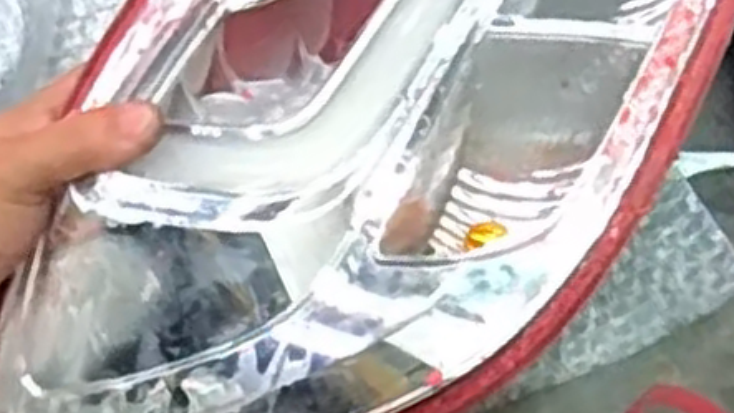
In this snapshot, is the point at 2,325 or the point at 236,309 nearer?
the point at 236,309

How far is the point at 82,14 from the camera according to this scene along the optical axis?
0.582 metres

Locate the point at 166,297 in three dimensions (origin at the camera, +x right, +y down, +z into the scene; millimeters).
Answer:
(-72, 32, 411)

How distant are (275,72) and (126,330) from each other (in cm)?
14.5

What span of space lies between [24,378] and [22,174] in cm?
8.8

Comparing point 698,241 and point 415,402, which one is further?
point 698,241

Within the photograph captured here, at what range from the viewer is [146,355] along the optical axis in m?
0.421

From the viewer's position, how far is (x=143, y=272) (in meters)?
0.410

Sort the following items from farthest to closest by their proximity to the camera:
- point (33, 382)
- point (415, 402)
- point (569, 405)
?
point (569, 405), point (33, 382), point (415, 402)

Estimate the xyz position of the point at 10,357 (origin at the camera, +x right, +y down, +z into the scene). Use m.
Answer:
(-0.140, 0.059, 0.450)

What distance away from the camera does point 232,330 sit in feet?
1.333

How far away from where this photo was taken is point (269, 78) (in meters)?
0.506

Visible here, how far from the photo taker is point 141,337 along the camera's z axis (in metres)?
0.420

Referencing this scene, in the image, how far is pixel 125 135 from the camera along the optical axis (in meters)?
0.406

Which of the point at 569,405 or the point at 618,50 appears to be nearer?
the point at 618,50

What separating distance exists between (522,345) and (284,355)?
8.3 cm

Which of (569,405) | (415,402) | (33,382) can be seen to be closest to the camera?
(415,402)

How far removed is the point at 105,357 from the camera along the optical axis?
429 mm

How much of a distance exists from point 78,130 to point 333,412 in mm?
135

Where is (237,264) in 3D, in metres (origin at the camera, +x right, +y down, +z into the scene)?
(-0.046, 0.020, 0.401)

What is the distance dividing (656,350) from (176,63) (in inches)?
9.74

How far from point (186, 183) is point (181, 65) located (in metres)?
0.061

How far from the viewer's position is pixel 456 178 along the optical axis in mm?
475
